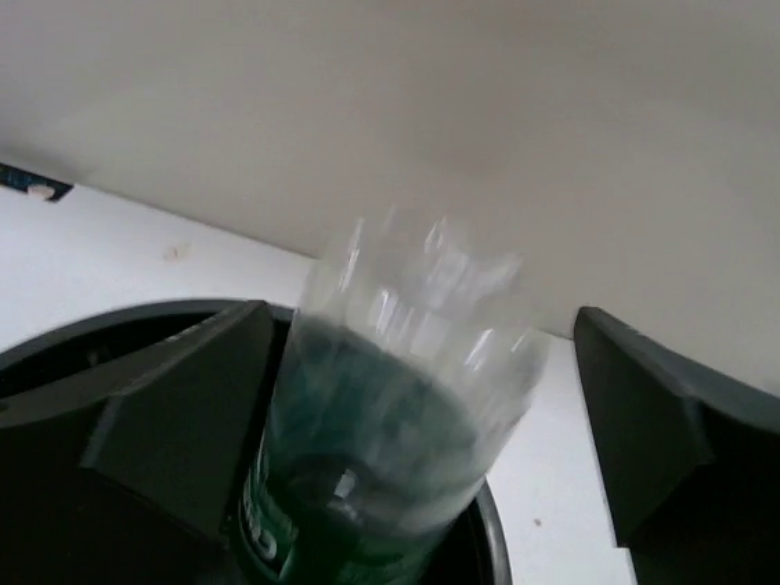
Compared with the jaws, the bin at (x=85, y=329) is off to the left.
